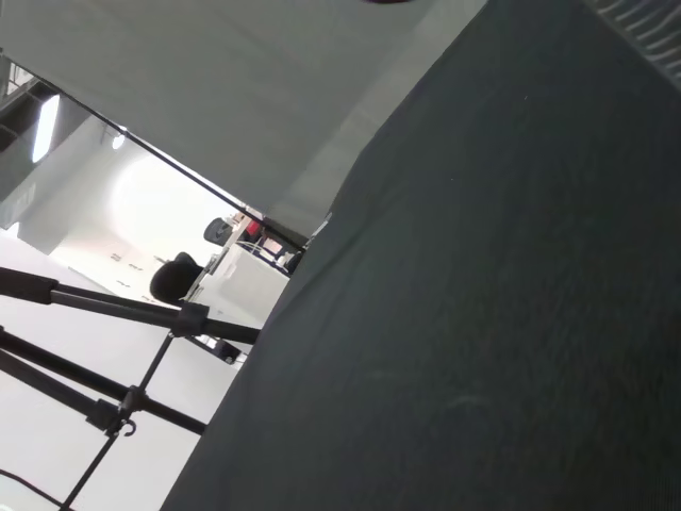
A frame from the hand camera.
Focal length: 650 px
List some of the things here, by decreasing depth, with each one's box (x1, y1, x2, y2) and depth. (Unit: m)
1. black office chair: [203, 218, 233, 247]; 7.085 m
2. ceiling light: [32, 96, 60, 163]; 6.840 m
3. black office chair: [150, 252, 203, 307]; 3.433 m
4. white desk: [187, 242, 289, 329]; 2.750 m
5. black tripod: [0, 268, 260, 511]; 0.762 m

